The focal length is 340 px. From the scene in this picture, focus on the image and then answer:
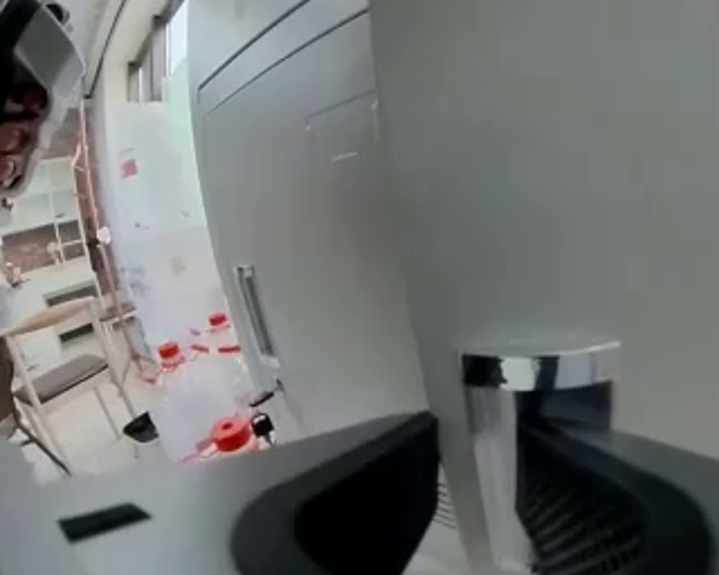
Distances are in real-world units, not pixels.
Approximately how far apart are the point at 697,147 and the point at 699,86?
19 mm

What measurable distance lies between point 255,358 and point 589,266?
0.369 metres

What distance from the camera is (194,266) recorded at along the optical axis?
1358 millimetres

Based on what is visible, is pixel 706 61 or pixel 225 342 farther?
pixel 225 342

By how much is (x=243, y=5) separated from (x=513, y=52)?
0.861ft

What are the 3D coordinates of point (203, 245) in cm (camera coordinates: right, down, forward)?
(-62.3, -15.2, 138.8)

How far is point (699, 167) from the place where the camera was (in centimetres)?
5.9

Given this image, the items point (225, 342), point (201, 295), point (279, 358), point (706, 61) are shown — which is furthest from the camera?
point (201, 295)

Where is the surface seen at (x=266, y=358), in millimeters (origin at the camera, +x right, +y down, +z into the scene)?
(-98, 73, 370)

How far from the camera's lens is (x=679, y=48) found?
0.169 ft

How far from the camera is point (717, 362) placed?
68 millimetres

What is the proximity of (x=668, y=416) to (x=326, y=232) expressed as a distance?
209 mm

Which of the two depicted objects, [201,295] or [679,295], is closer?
[679,295]

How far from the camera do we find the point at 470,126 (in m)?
0.091

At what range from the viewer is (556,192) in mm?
83

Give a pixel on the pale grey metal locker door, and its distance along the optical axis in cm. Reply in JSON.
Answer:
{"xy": [684, 86], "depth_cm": 5.5}

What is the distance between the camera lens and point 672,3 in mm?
48

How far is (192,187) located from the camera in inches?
54.55
